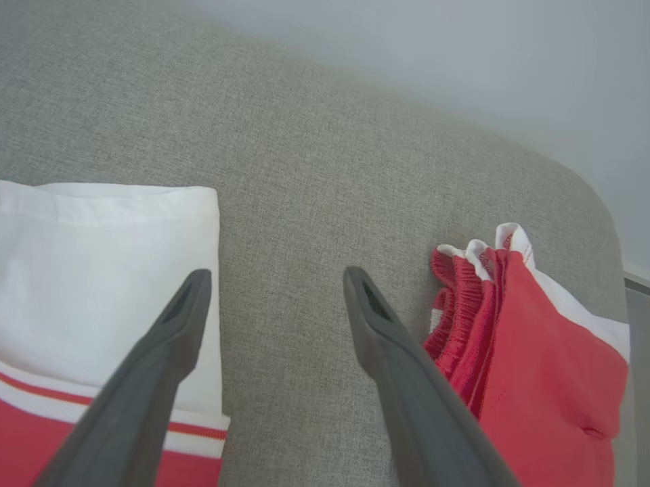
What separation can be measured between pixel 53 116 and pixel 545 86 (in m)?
0.445

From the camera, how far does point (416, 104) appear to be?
0.933ft

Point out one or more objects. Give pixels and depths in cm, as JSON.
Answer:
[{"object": "white sleeve", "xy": [79, 271], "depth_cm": 14.7}]

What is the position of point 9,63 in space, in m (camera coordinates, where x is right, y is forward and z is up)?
(-0.179, 0.173, 0.103)

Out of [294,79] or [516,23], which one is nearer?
[294,79]

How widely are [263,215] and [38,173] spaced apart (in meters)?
0.118

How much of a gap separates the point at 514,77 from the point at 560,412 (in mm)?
338

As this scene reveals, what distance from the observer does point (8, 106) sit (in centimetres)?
16.3

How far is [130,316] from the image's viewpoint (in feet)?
0.480

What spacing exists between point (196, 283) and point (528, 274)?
17.4 centimetres

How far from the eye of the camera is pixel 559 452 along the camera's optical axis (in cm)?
17.7

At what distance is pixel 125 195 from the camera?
0.548 feet

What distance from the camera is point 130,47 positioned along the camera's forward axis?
0.207 meters

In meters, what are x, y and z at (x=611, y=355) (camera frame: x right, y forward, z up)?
(0.173, 0.210, -0.068)

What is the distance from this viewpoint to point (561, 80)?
1.231 ft

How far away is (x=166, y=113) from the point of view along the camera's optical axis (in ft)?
0.642

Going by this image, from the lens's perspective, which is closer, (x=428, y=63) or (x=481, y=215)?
(x=481, y=215)
